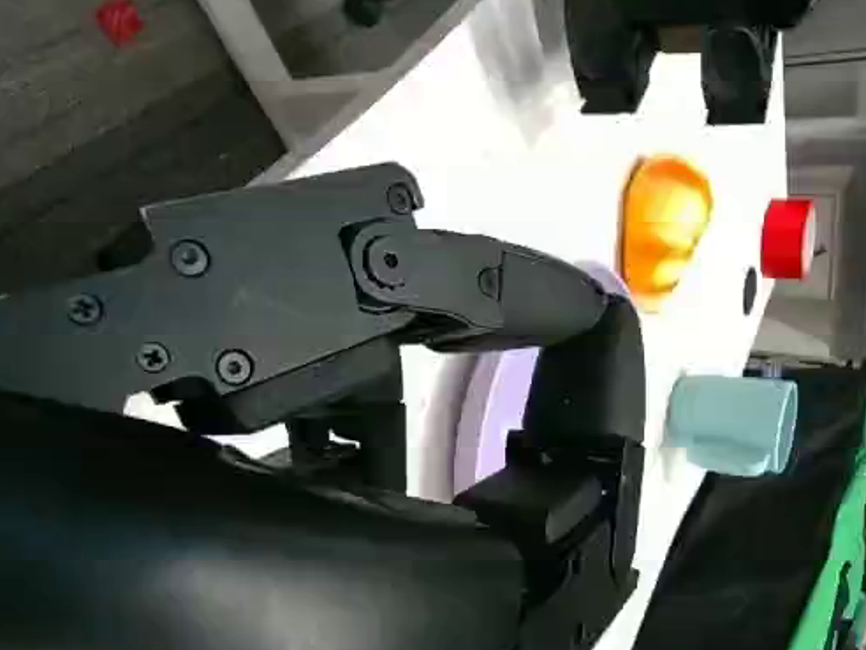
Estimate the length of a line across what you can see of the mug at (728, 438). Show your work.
Physical size ~ 8.2 cm
Endpoints: (725, 475), (733, 378)
Size in pixels = sqrt((733 - 725)**2 + (475 - 378)**2) = 97 px
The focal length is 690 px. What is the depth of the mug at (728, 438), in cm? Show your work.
Distance = focal length * physical size / size in pixels = 690 * 8.2 / 97 = 58.3 cm
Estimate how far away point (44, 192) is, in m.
0.837
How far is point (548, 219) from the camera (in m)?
0.371
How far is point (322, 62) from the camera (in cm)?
113.2
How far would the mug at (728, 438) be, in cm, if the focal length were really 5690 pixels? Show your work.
Distance = focal length * physical size / size in pixels = 5690 * 8.2 / 97 = 481.0 cm
